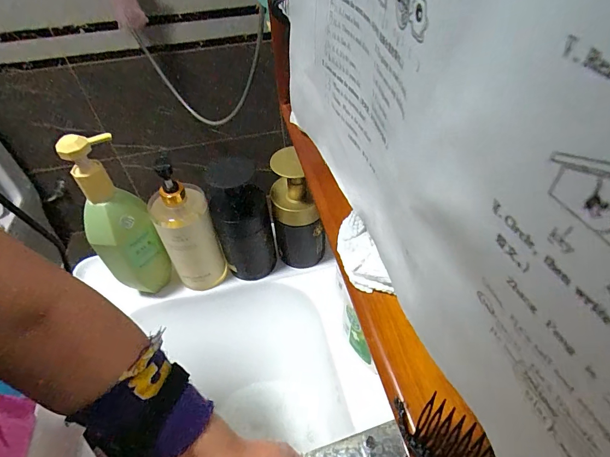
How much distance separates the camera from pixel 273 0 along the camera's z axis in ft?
1.15

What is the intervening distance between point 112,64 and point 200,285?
3.876ft

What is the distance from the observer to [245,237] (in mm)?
553

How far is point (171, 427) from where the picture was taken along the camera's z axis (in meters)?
0.34

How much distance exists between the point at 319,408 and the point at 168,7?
4.738 feet

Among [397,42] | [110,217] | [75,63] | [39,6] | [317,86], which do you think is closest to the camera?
[397,42]

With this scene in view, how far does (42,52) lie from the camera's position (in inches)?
52.16

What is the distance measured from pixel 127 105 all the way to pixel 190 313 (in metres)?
1.21

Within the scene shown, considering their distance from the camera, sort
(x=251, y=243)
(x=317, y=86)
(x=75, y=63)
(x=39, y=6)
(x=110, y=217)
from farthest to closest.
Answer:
(x=75, y=63)
(x=39, y=6)
(x=251, y=243)
(x=110, y=217)
(x=317, y=86)

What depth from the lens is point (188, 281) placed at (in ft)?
1.87

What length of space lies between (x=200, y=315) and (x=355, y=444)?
1.138 ft

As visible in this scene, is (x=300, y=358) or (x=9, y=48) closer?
(x=300, y=358)

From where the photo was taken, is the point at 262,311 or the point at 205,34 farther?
the point at 205,34

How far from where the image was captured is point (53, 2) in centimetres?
121.6

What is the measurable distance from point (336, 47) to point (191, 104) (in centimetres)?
138.9

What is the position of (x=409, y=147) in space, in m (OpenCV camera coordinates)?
(0.029, -0.022, 0.096)

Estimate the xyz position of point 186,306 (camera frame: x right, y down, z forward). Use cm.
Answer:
(-19.2, 12.7, 59.7)

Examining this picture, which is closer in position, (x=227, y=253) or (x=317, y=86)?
(x=317, y=86)

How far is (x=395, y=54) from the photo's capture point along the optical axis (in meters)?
0.09

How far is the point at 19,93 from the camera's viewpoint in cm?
131.7

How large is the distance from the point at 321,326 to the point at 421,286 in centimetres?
51.6

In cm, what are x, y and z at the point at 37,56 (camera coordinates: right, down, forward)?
(-96.0, -62.1, 132.4)

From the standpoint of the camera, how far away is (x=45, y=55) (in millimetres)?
1329
